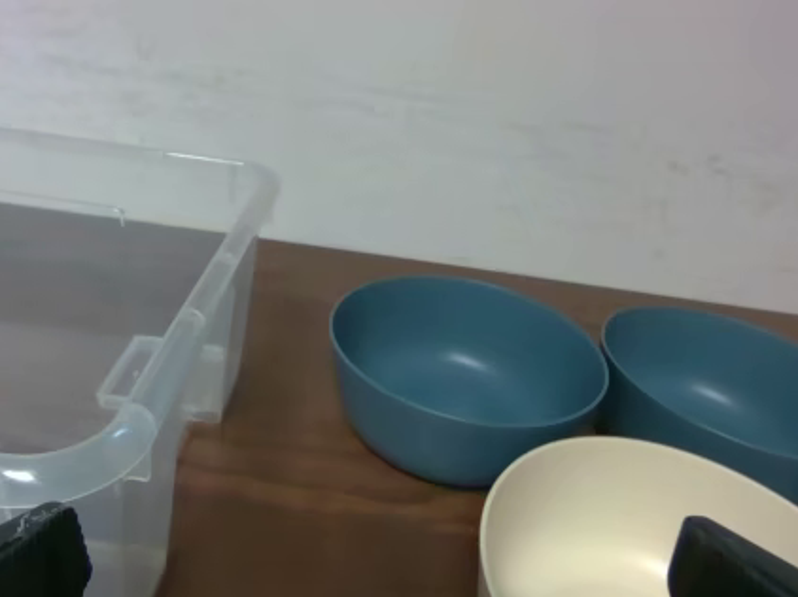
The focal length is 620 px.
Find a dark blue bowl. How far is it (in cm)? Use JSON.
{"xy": [473, 376], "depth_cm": 44.4}
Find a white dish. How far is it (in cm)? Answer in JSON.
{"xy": [594, 497], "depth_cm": 29.9}
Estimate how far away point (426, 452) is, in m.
0.328
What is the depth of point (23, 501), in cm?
15.6
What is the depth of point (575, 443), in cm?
28.8
